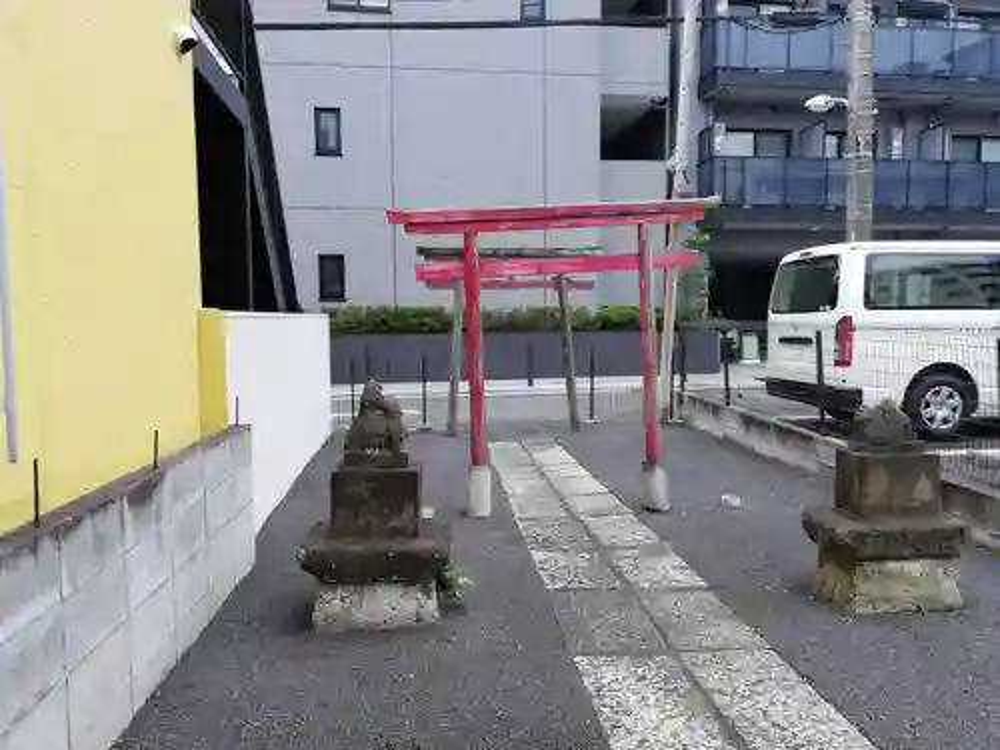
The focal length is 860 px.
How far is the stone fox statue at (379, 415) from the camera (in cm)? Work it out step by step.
Edge pixels: (372, 379), (372, 451)
True span ≈ 33.3 cm
Span in the image = 451 − 379 = 72 px
Distance from the camera = focal length × true span / span in the image = 860 × 33.3 / 72 = 397.7 cm
